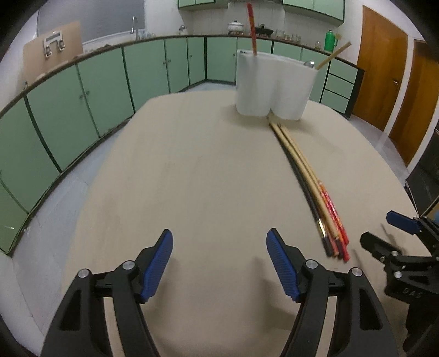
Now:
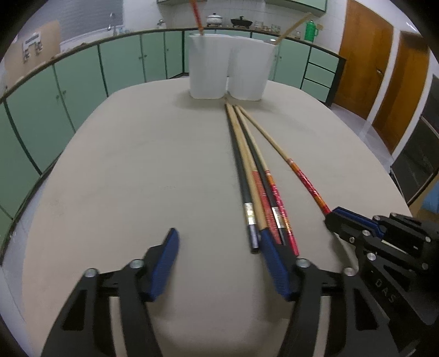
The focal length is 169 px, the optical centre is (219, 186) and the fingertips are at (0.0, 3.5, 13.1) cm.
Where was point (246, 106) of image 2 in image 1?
[288, 126]
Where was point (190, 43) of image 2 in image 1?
[242, 62]
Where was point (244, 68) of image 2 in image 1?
[289, 89]
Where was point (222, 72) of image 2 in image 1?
[269, 92]
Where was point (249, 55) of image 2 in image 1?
[294, 77]
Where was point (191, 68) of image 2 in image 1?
[239, 86]
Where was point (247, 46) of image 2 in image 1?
[294, 69]
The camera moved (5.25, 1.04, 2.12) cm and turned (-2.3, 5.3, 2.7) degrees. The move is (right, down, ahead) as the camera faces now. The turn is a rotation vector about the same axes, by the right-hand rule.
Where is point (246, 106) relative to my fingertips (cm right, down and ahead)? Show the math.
In image 1: (288, 126)
Lens distortion: too large to triangulate
Depth by eye ≈ 26.7 cm
Right of the camera ≈ 4.6 cm
Down from the camera ≈ -13.9 cm
From the fingertips = (right, down, depth) - fingertips = (4.6, -13.9, 26.7) - (0.0, 3.5, 13.1) = (4.6, -17.4, 13.6) cm
Between the fingers? no
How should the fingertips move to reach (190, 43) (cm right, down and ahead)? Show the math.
In image 1: (242, 62)
Lens distortion: too large to triangulate
Depth by eye ≈ 18.9 cm
Right of the camera ≈ -4.6 cm
Down from the camera ≈ -22.4 cm
From the fingertips = (right, down, depth) - fingertips = (-4.6, -22.4, 18.9) - (0.0, 3.5, 13.1) = (-4.6, -25.9, 5.8) cm
Between the fingers? no
